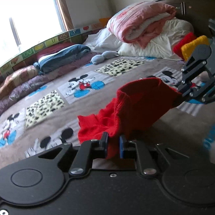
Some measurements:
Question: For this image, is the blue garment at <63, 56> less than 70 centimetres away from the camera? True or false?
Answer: False.

